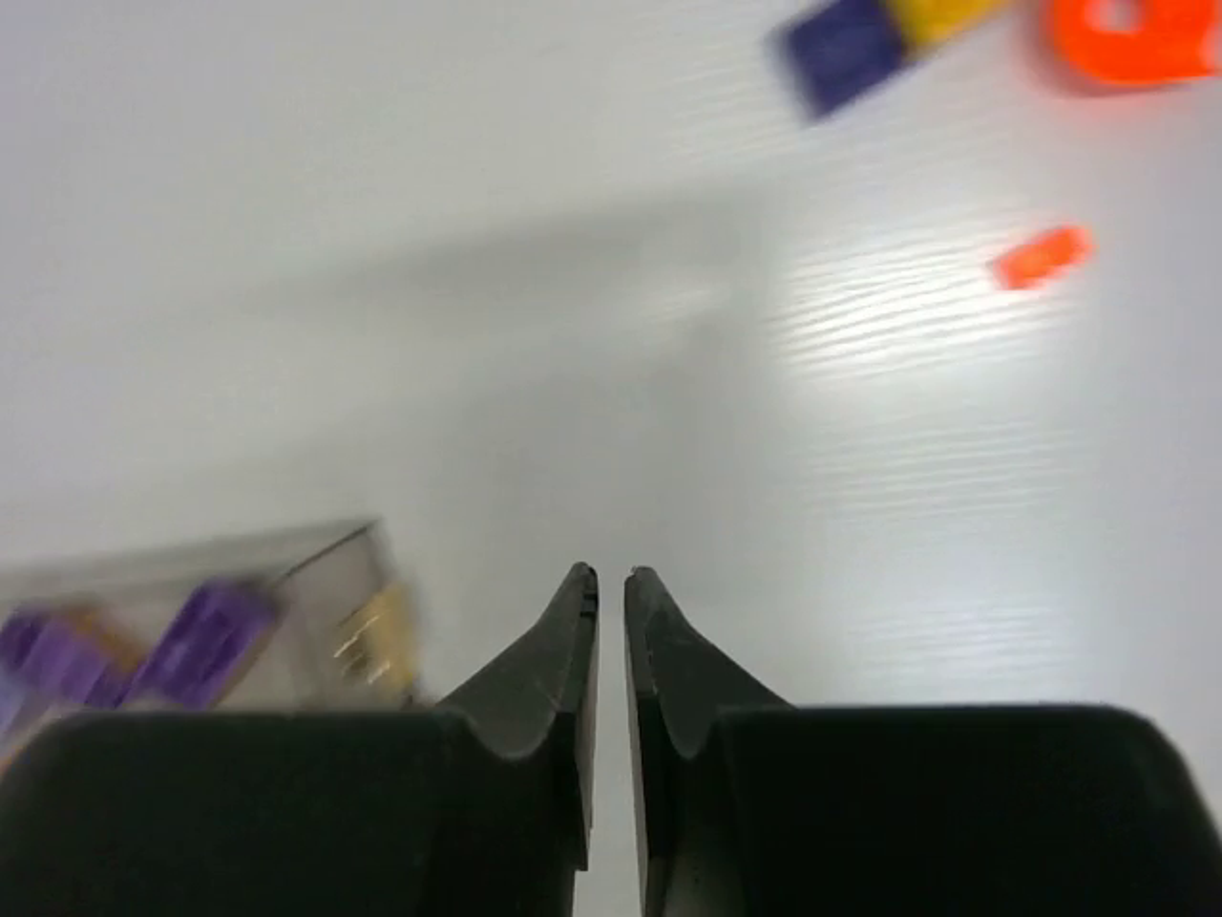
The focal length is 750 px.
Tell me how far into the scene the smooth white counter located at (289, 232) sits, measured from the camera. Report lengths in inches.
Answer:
11.1 inches
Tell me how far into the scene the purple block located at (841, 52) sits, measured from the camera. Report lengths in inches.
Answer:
9.3 inches
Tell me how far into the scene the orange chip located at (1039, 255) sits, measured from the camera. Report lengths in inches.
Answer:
9.7 inches
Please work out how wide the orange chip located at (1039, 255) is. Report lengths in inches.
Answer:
0.6 inches
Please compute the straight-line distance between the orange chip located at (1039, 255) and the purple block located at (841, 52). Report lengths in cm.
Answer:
9.3 centimetres
